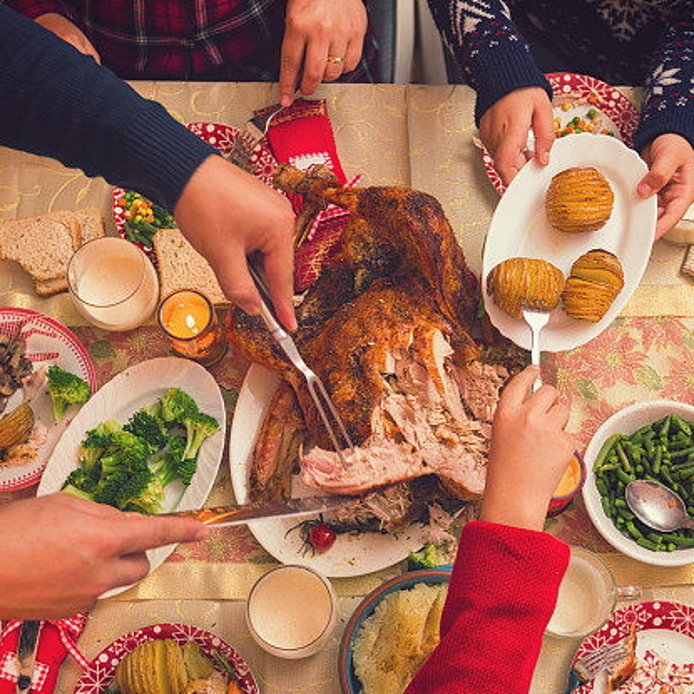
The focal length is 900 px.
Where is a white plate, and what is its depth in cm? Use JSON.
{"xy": [124, 408], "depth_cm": 95.7}
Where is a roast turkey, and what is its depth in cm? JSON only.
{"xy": [382, 358], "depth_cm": 90.9}
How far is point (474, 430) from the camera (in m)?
0.92
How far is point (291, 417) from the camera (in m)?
0.94
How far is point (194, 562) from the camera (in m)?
0.93
